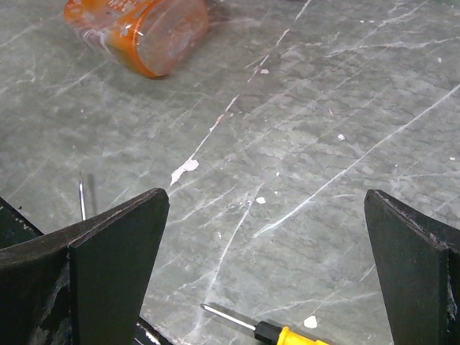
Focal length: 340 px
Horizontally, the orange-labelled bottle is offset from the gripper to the left.
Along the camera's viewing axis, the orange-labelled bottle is 33.9 cm out.
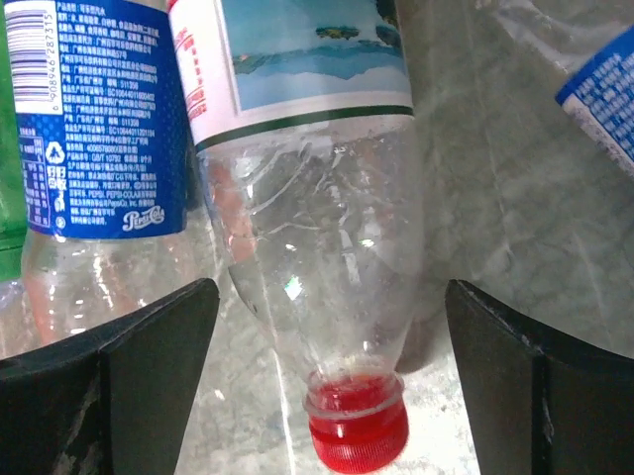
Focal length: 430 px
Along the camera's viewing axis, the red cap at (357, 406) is 12.5 cm out.
